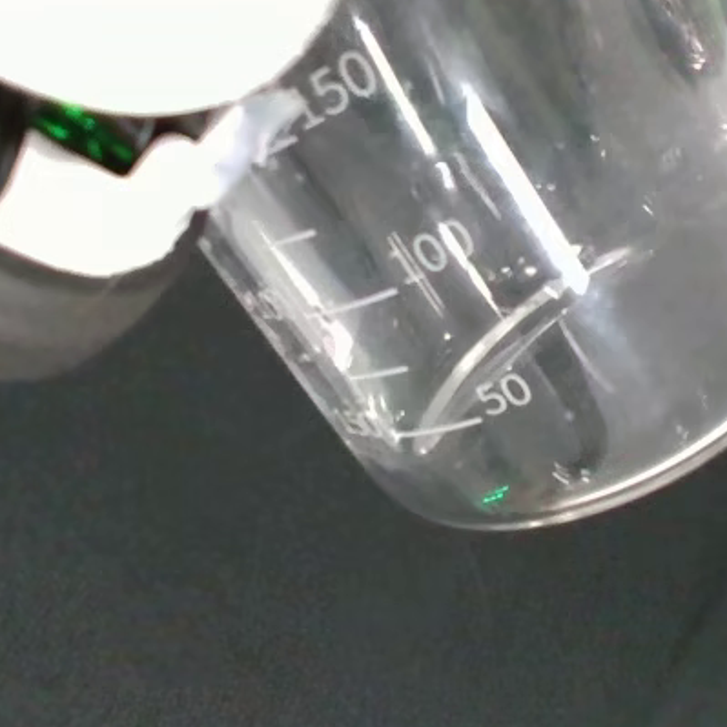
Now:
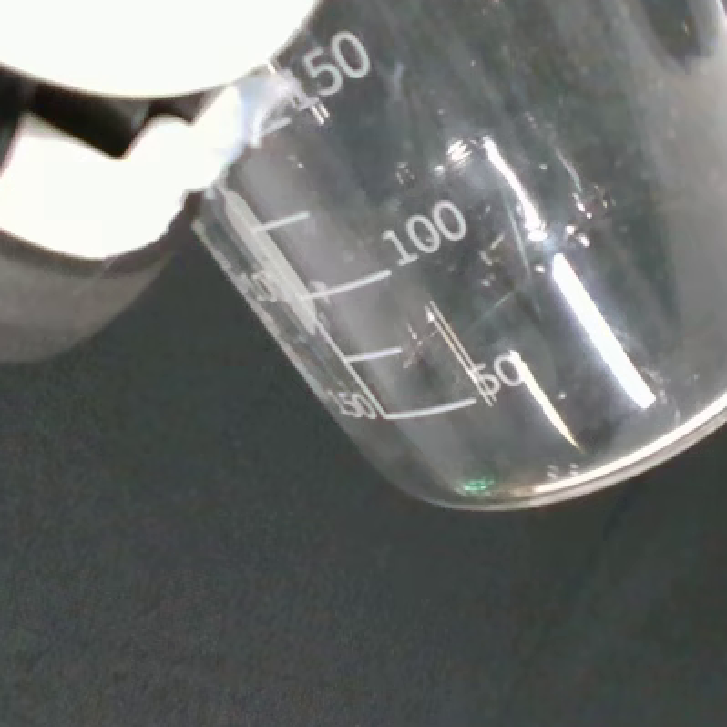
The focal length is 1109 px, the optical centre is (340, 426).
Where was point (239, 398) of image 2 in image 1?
[248, 488]
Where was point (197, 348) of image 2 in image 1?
[201, 432]
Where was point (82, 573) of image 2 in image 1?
[71, 679]
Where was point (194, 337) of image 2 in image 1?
[197, 420]
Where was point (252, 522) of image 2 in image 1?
[263, 628]
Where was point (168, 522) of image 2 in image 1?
[168, 624]
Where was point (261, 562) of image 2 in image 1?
[274, 674]
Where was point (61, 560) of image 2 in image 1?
[46, 663]
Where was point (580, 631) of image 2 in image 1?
out of view
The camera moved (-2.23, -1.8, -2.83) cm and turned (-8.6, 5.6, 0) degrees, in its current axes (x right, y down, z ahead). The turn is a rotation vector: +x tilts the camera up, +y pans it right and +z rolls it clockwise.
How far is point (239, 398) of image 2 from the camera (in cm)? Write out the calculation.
Same point in image 1: (248, 488)
Lens distortion: small
Without the rotation = (248, 488) rotated by (8.6, -5.6, 0) degrees = (137, 321)
Disparity in x = 137 − 239 = -102 px
Pixels from centre = 137 − 340 = -203 px
Depth = (focal length × move right − pixels from centre × move ahead) ÷ disparity = (1109 × (-2.23) − (-203) × (-2.83)) ÷ (-102) = (-2473.07 − 574.49) ÷ (-102) = -3047.56 ÷ (-102) = 29.9 cm
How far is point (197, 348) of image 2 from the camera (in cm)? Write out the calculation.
Same point in image 1: (201, 432)
Lens distortion: small
Without the rotation = (201, 432) rotated by (8.6, -5.6, 0) degrees = (87, 263)
Disparity in x = 87 − 197 = -110 px
Pixels from centre = 87 − 340 = -253 px
Depth = (focal length × move right − pixels from centre × move ahead) ÷ disparity = (1109 × (-2.23) − (-253) × (-2.83)) ÷ (-110) = (-2473.07 − 715.99) ÷ (-110) = -3189.06 ÷ (-110) = 29.0 cm
